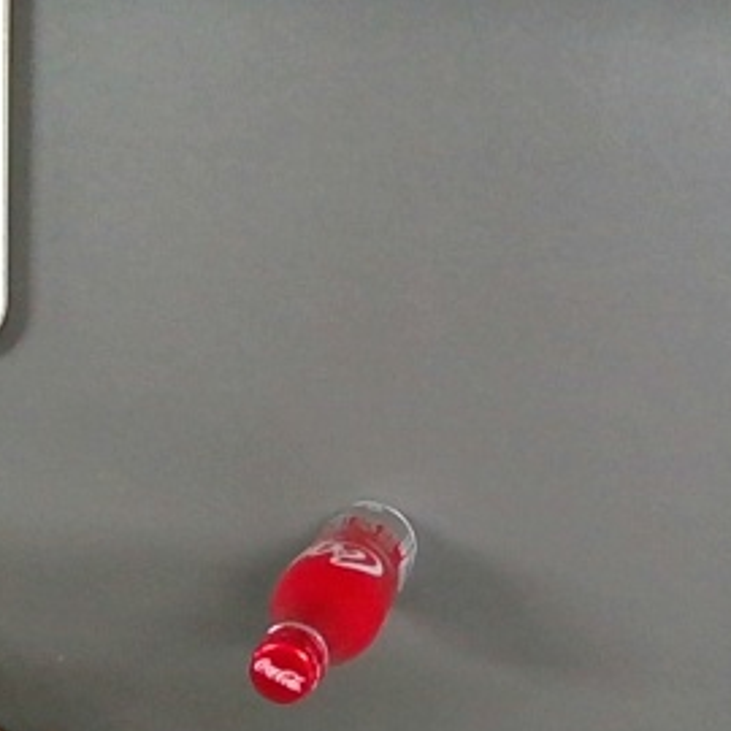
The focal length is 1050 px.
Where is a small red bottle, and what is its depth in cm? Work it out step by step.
Location: (334, 596)
Edges: (282, 578), (381, 630)
Size in pixels = √((381 − 282)² + (630 − 578)²) = 112 px
Actual size ≈ 5.3 cm
Distance = focal length × actual size / size in pixels = 1050 × 5.3 / 112 = 49.7 cm
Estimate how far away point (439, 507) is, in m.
0.586
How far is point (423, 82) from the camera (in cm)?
53.7
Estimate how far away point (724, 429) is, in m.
0.565
